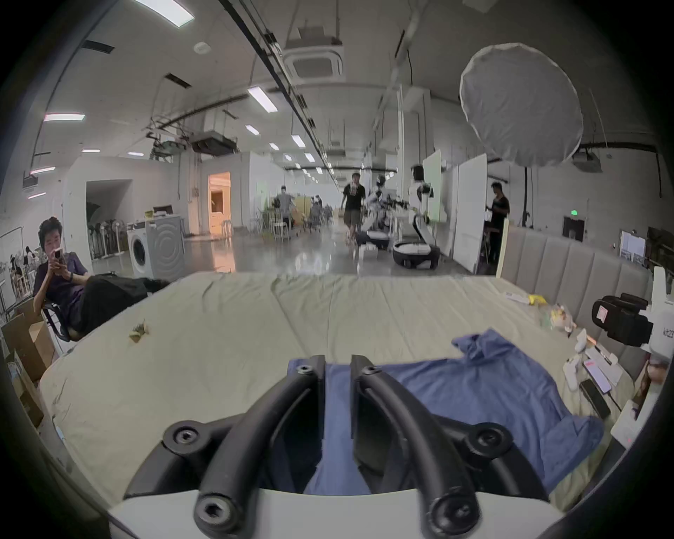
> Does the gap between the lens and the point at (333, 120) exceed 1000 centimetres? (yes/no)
no
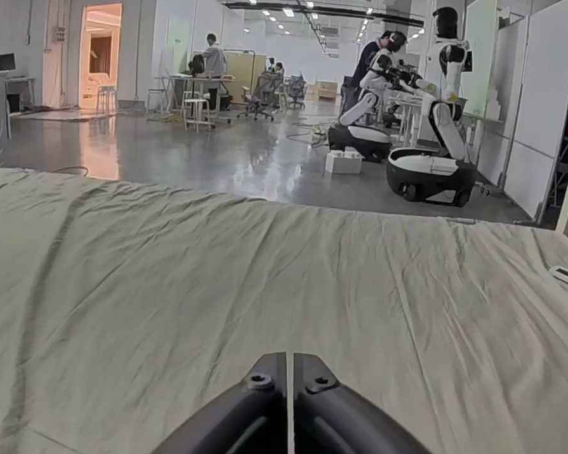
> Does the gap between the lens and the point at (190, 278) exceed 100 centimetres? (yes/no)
no
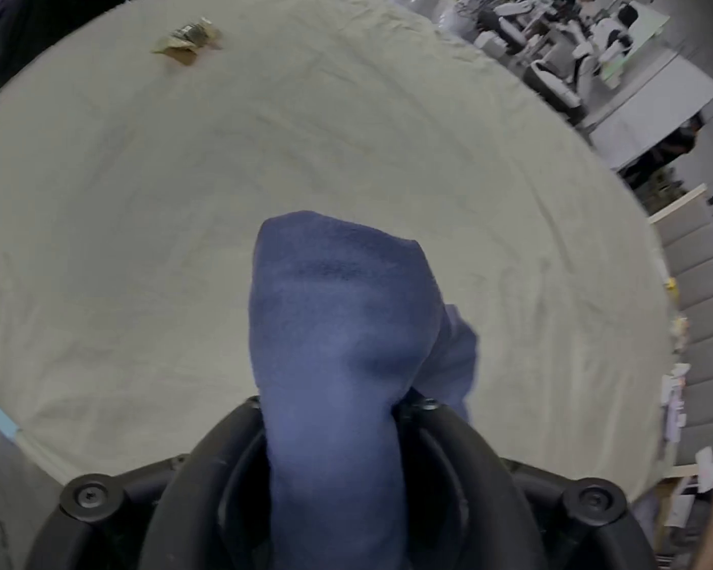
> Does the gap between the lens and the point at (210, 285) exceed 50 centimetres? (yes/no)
no
